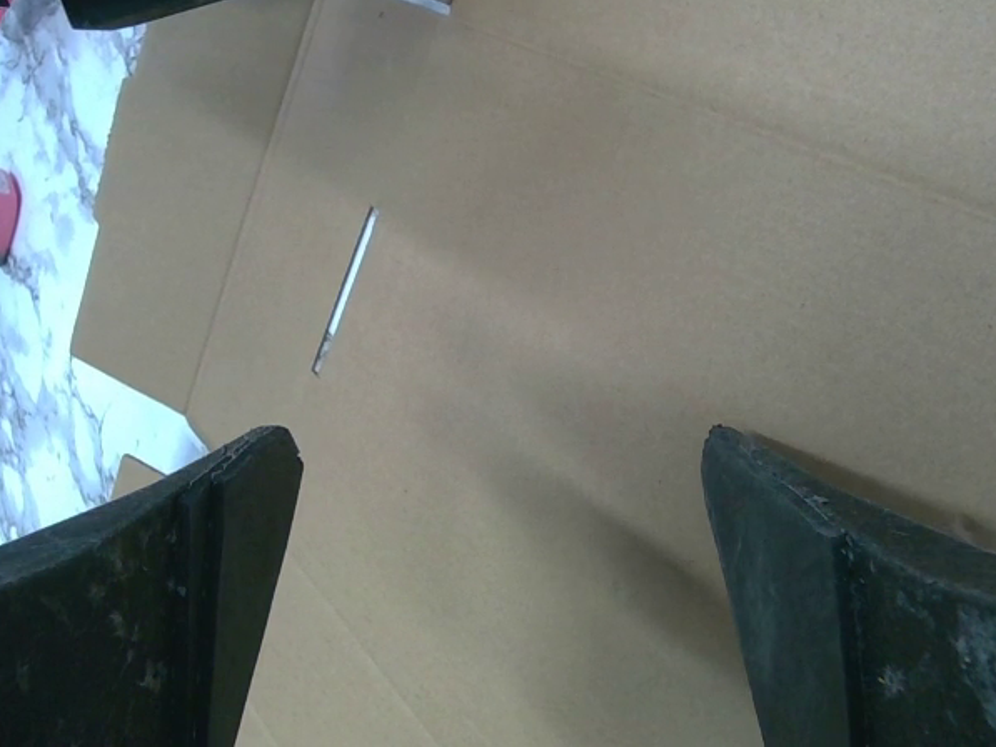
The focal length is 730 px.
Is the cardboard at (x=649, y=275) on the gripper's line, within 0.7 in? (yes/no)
No.

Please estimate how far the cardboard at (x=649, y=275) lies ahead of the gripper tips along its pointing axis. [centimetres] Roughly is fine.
4

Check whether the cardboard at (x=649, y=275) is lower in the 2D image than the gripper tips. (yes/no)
No.

